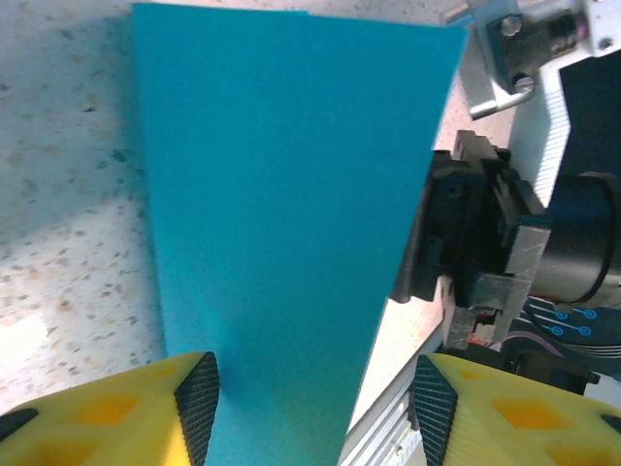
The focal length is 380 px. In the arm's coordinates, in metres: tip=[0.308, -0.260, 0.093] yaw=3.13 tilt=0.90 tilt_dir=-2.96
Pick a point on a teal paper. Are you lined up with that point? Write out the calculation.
Teal paper: at (326, 175)
Going straight down, the gripper lands at: (148, 279)
Gap right in the image ≈ -0.005 m, after correcting for the viewing angle (in raw pixels, the point is right of the landing spot)
Gap up in the image ≈ 0.049 m
Image right, in the arm's axes = (cos(yaw), sin(yaw)) = (cos(3.13), sin(3.13)) = (-1.000, 0.012)
Image up, in the arm's axes = (-sin(yaw), cos(yaw)) = (-0.012, -1.000)
Move = gap right · image right + gap up · image up = -0.005 · (-1.000, 0.012) + 0.049 · (-0.012, -1.000) = (0.004, -0.049) m
Goal = tip + move = (0.308, -0.260) + (0.004, -0.049) = (0.312, -0.309) m
Length of the move = √(0.004² + (-0.049)²) = 0.049 m
Lined up (within 0.02 m)? 0.049 ≥ 0.02, so no
